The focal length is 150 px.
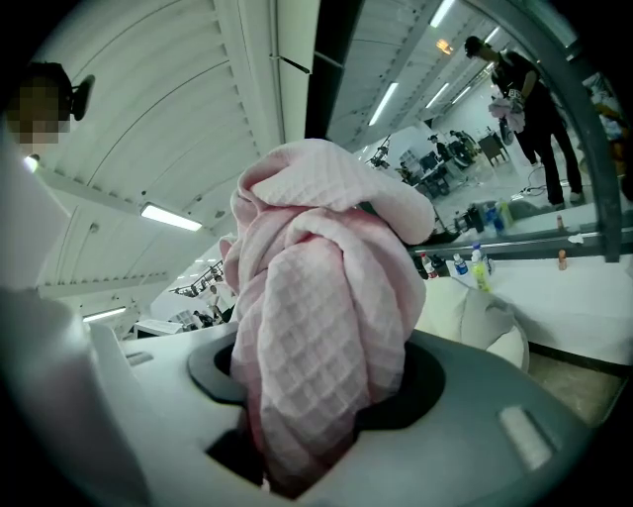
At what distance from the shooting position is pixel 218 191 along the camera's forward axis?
88.74 inches

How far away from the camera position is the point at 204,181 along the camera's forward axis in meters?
1.84

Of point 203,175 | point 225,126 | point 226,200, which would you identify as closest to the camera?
point 225,126

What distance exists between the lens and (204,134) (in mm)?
1218

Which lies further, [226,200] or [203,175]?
[226,200]

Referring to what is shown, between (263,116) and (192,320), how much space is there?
7778 mm

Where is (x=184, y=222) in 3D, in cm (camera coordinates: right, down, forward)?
(-197.8, -42.1, 179.2)

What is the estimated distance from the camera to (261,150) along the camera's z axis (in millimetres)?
2000

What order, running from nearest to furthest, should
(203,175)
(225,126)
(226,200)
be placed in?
(225,126) → (203,175) → (226,200)

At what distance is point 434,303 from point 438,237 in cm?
89.4

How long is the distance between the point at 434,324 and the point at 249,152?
9.478 ft

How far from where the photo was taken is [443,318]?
0.58 m

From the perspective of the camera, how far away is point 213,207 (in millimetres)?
2503

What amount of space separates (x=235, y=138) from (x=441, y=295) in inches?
103.09

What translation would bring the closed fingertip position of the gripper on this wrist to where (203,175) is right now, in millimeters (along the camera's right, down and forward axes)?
(-1641, -1138, 1629)

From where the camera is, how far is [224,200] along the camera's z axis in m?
2.58

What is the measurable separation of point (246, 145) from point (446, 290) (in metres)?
2.71

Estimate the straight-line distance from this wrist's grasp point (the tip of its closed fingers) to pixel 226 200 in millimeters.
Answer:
3276

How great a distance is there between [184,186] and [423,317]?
2945 mm

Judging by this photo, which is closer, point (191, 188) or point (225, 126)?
point (225, 126)

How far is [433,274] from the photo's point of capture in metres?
0.87

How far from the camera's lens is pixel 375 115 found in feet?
7.73

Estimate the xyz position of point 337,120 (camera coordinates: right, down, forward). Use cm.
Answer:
(41.7, -258.6, 241.1)

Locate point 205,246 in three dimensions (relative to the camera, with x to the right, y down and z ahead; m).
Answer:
(-2.964, -0.117, 3.447)
